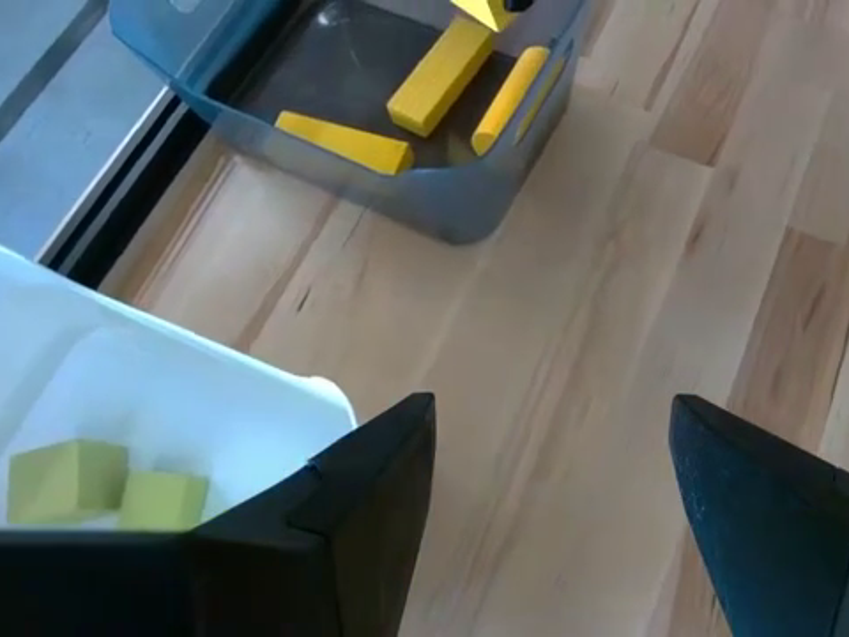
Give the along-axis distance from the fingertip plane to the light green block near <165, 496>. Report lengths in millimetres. 107 millimetres
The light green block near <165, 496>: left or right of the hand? Left
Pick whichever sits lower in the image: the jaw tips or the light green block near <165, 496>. The light green block near <165, 496>
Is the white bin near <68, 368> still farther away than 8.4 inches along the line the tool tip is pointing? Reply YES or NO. NO
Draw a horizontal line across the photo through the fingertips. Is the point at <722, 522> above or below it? Below
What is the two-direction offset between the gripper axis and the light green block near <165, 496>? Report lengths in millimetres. 159 millimetres to the left / 98 millimetres down
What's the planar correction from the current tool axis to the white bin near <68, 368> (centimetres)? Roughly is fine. 23 centimetres to the left / 6 centimetres down
